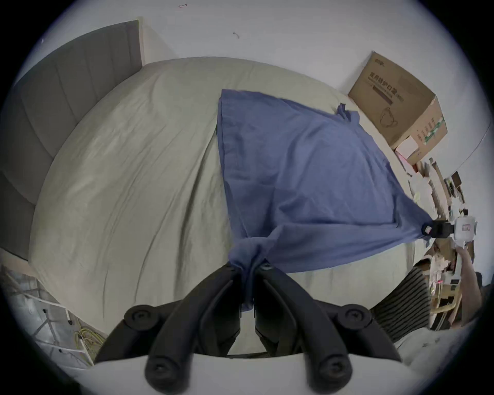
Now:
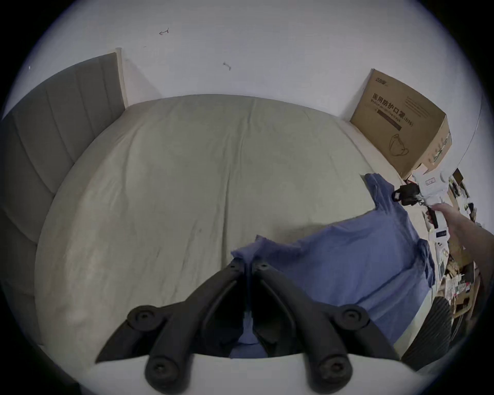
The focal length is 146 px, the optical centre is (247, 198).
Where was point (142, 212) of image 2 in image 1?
[165, 110]
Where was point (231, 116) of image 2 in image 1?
[236, 71]
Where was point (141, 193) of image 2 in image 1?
[164, 102]
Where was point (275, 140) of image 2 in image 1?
[269, 86]
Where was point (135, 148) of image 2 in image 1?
[159, 84]
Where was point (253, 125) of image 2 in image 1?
[253, 77]
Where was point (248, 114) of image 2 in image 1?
[250, 71]
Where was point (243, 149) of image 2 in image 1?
[242, 87]
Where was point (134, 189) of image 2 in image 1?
[159, 101]
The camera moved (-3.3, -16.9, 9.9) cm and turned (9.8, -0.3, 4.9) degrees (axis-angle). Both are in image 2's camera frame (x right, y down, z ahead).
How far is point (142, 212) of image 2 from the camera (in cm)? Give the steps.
Same point in image 1: (165, 110)
Lens distortion: too large to triangulate
Estimated depth ≈ 20.9 cm
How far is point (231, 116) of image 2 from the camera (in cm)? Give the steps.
Same point in image 1: (236, 71)
Lens distortion: too large to triangulate
Estimated depth ≈ 46.2 cm
